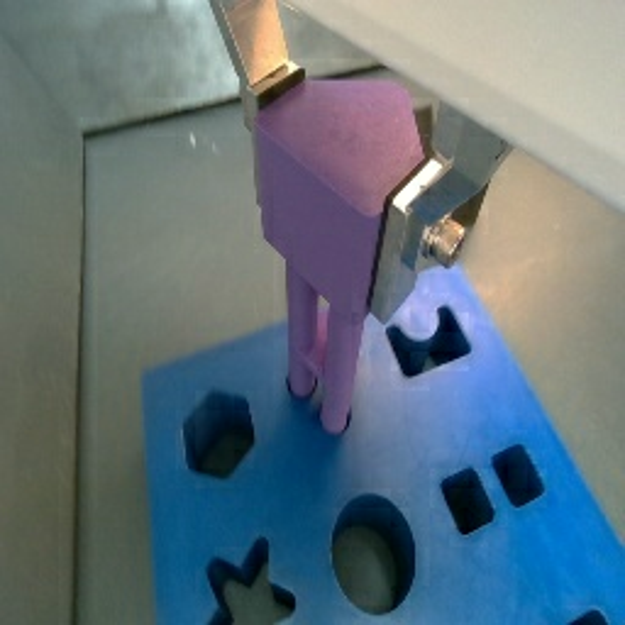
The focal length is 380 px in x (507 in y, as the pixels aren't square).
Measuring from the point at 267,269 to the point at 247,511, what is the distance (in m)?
0.18

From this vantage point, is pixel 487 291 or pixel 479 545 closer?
pixel 479 545

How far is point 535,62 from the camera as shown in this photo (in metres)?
0.06

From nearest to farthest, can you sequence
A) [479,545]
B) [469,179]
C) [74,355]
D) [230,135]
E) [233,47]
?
[469,179]
[233,47]
[479,545]
[74,355]
[230,135]

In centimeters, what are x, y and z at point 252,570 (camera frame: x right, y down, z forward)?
(-2.8, 10.1, 20.2)

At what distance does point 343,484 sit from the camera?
0.676 ft

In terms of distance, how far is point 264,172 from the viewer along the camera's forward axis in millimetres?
140

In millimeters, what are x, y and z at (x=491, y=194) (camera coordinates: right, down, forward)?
(193, -94, 392)

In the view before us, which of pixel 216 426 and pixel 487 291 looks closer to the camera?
pixel 216 426

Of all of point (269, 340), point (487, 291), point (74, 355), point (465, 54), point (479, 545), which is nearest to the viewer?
point (465, 54)

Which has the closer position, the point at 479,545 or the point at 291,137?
the point at 291,137

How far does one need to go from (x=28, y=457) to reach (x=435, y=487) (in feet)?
0.79

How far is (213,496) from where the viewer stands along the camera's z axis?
0.20 meters

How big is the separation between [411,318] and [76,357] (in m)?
0.25

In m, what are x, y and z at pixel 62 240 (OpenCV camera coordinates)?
(-0.215, -0.050, 0.336)

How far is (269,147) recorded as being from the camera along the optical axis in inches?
5.21

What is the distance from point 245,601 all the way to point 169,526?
0.179 ft

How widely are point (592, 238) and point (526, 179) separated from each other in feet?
0.25

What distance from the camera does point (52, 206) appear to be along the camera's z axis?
0.34 m

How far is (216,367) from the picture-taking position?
23.9 centimetres

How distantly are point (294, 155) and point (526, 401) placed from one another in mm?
189

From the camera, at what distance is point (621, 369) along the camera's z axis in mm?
298

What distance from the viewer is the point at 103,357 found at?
0.980 feet
